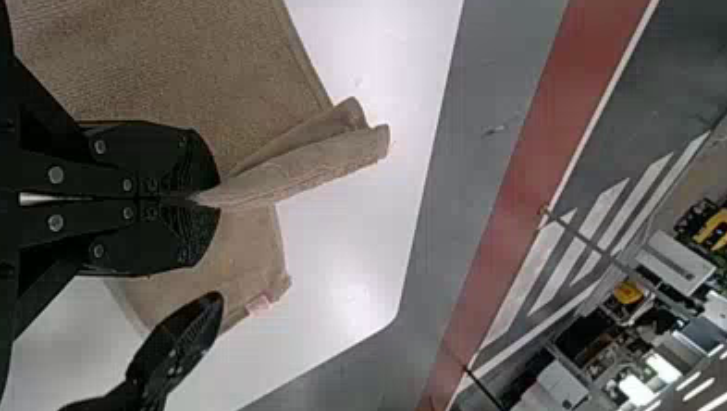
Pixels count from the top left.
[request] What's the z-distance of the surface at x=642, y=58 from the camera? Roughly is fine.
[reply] It's 2.73 m away.
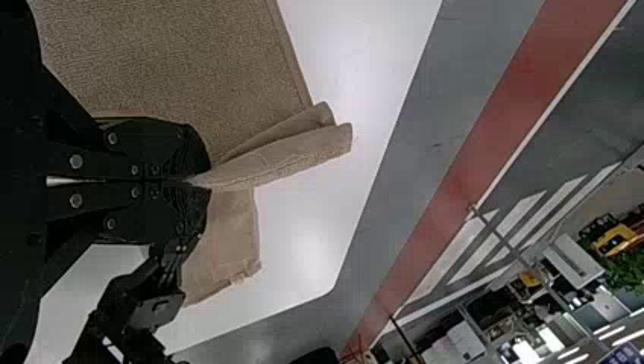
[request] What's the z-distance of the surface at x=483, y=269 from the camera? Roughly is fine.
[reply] It's 5.99 m away.
